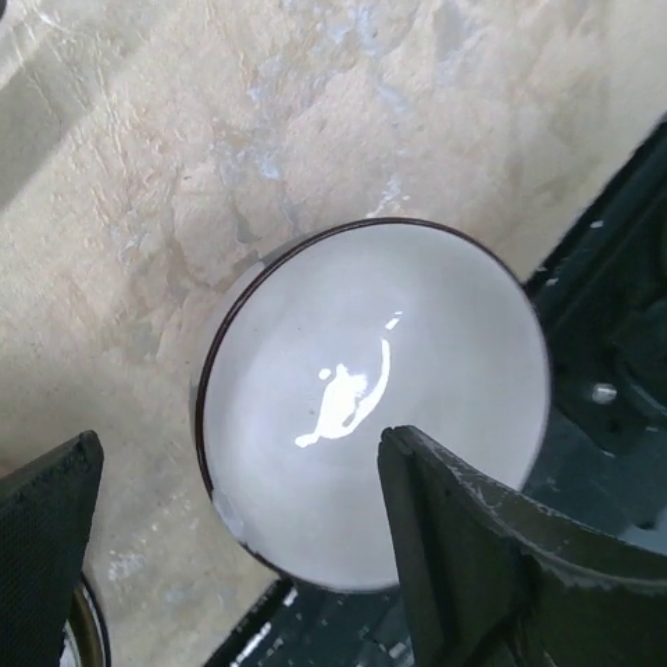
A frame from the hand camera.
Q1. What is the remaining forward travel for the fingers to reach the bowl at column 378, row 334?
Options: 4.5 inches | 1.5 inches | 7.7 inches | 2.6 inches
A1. 2.6 inches

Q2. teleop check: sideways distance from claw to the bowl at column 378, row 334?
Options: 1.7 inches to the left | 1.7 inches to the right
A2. 1.7 inches to the right

